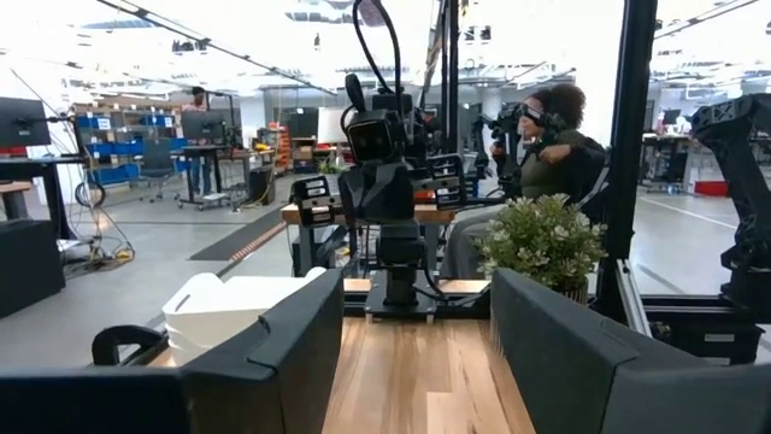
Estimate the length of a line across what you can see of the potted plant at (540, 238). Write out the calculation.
Actual span ≈ 14.9 cm
Edges: (492, 222), (601, 258)
Span in pixels = √((601 - 492)² + (258 - 222)²) = 115 px
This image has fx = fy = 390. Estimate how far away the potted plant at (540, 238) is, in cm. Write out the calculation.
Distance = focal length × actual span / span in pixels = 390 × 14.9 / 115 = 50.5 cm
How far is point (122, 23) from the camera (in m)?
4.695
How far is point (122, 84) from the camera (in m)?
5.024
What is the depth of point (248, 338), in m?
0.065
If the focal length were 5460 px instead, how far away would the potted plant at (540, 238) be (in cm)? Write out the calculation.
Distance = focal length × actual span / span in pixels = 5460 × 14.9 / 115 = 707.4 cm
